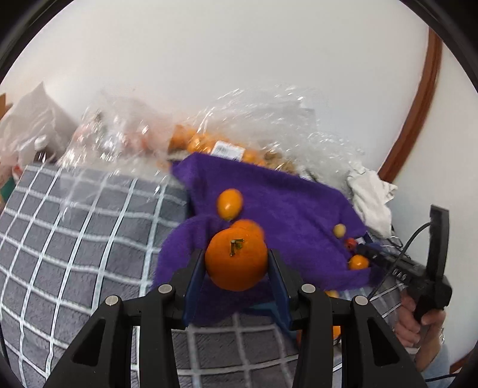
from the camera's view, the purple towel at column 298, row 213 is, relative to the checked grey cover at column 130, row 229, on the right.
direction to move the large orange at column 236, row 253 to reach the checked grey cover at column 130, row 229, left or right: left
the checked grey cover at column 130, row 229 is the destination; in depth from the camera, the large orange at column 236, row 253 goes farther
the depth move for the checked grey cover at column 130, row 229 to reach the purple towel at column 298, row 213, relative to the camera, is farther
